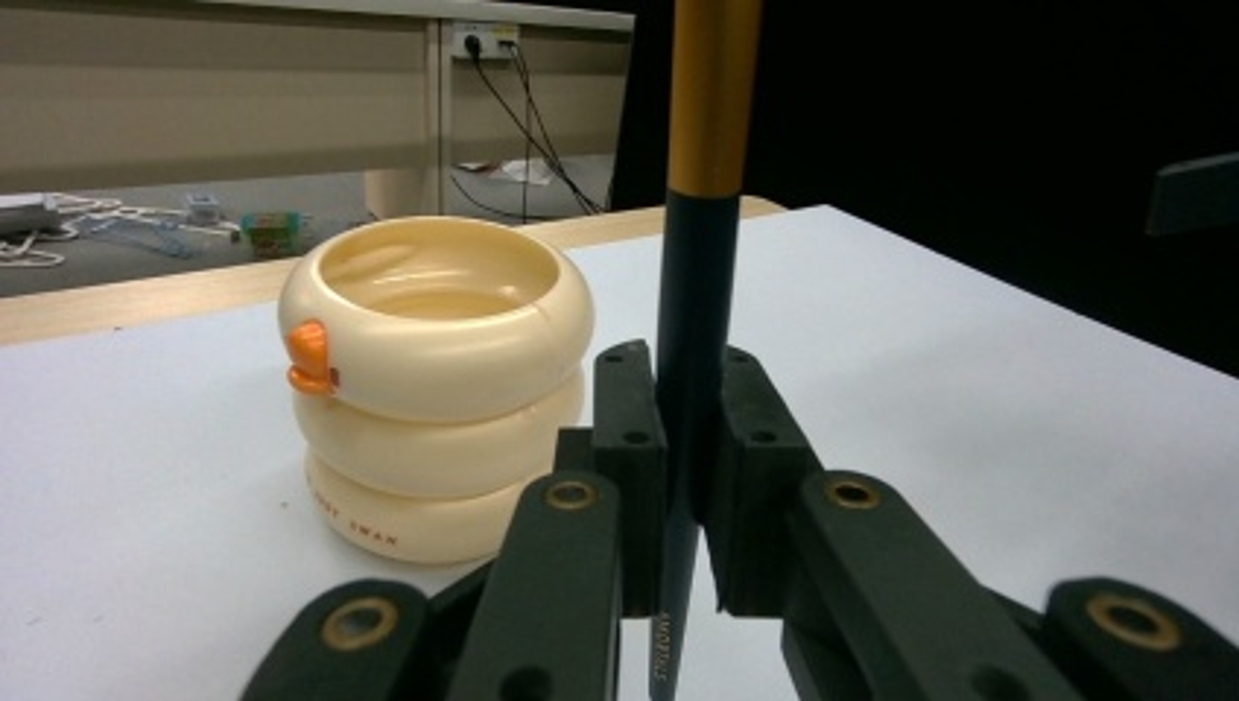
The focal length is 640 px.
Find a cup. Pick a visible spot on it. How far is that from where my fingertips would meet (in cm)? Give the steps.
Where the fingertips would meet: at (673, 392), depth ~ 11.4 cm
Cup: at (436, 387), depth ~ 18.1 cm
Ahead = object depth - fingertip depth = 18.1 - 11.4 = 6.7 cm
Right of the fingertips ~ -6.2 cm
Down from the fingertips ~ 0.3 cm
Distance = sqrt(ahead**2 + right**2 + down**2) = sqrt(6.7**2 + (-6.2)**2 + 0.3**2) = 9.1 cm
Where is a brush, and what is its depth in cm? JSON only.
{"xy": [702, 220], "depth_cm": 7.6}
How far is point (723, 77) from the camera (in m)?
0.068
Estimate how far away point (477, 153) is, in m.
1.716
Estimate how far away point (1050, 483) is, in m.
0.317
